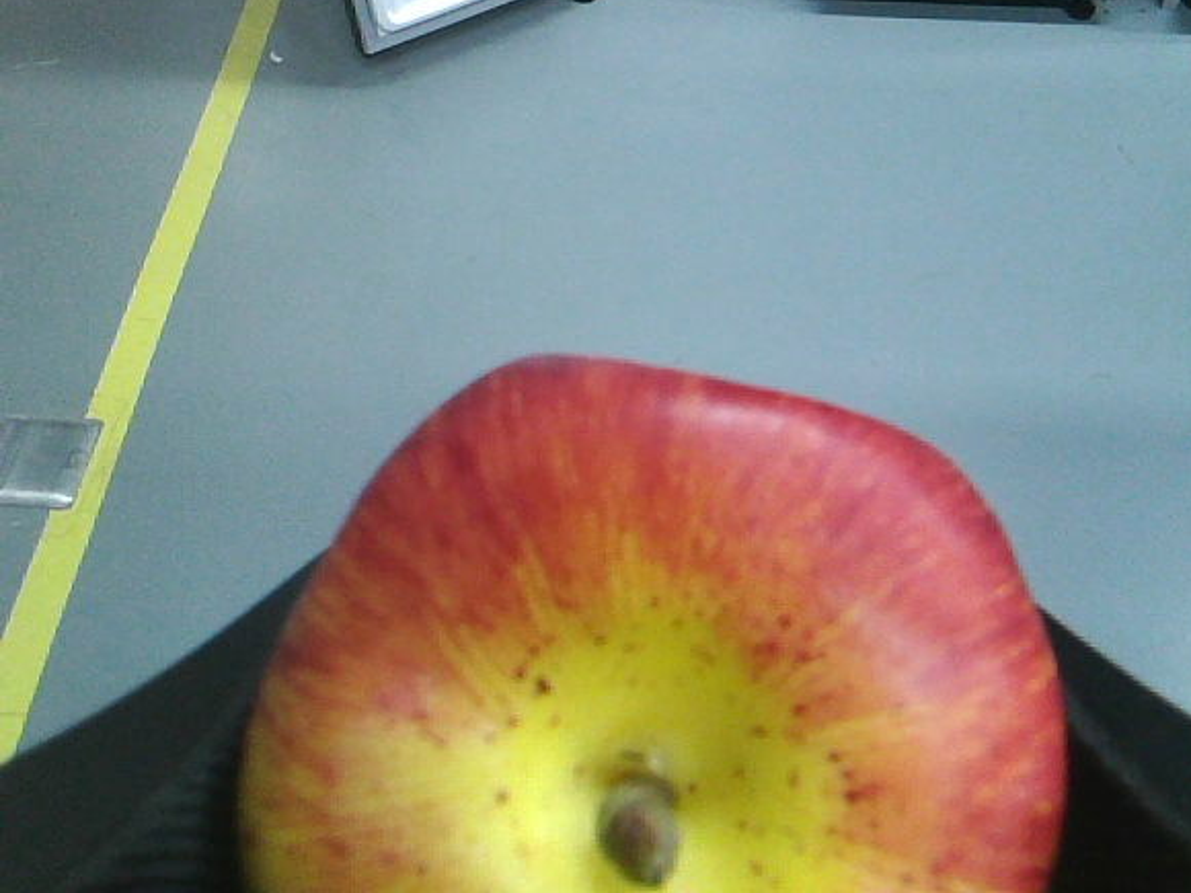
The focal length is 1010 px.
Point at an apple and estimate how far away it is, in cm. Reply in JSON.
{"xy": [678, 631], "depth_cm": 8.4}
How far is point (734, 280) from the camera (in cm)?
136.1
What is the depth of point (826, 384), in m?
1.277
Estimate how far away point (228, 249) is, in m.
1.374
